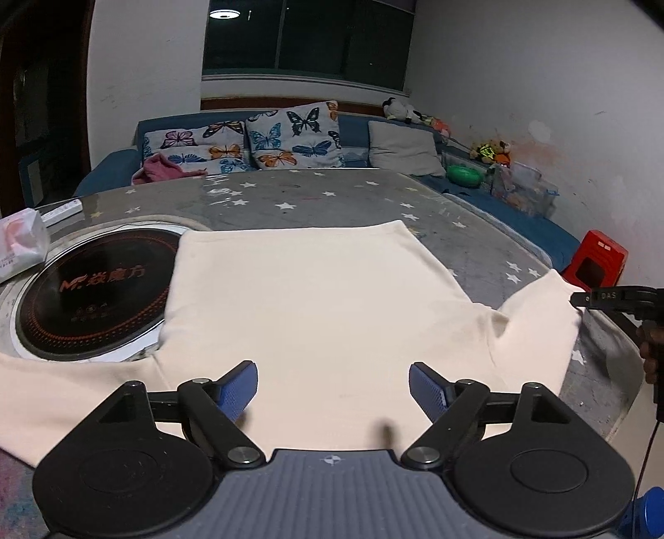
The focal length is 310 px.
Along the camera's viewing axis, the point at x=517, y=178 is 166.7 cm out.
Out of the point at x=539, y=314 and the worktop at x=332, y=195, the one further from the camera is the worktop at x=332, y=195.
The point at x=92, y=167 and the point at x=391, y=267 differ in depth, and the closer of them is the point at x=391, y=267.
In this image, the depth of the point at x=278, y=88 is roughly 206.8 cm.
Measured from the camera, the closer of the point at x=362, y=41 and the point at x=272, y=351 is the point at x=272, y=351.
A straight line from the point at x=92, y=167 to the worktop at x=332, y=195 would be 192.9 cm long.
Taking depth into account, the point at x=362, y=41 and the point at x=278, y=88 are 108.7 cm apart.
